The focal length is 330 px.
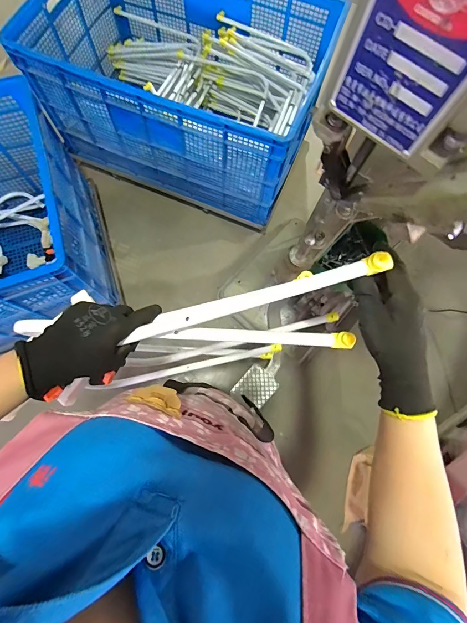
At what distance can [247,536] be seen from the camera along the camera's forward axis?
0.647 feet

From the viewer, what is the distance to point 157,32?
1.464 meters

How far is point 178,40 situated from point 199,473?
1.918 metres

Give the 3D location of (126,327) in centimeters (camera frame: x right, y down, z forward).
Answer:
(-12.8, 1.8, 38.6)

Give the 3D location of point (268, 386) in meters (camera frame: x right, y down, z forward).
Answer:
(0.131, 0.279, 1.262)

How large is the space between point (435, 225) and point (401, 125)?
0.081 meters

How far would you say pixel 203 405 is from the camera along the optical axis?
37.7 centimetres

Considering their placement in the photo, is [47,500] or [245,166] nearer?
[47,500]

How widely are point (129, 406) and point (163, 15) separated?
183.4 centimetres

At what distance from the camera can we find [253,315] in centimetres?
142.3

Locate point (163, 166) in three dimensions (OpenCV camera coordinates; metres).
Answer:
(-0.297, -0.617, 1.335)

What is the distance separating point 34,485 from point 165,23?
1909mm

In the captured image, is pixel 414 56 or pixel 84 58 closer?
pixel 414 56

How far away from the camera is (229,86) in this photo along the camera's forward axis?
1.452 meters

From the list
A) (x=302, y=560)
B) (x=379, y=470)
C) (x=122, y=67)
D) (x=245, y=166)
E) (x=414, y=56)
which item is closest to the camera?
(x=414, y=56)

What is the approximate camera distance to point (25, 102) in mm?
976

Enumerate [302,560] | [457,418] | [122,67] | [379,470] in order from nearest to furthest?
[302,560]
[379,470]
[457,418]
[122,67]

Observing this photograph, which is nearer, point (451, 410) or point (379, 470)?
point (379, 470)

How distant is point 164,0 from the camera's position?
52.22 inches

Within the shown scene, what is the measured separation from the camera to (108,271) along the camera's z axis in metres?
1.331

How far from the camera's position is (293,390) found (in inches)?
57.60

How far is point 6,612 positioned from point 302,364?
4.582 feet

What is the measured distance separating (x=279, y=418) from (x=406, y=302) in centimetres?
117.5
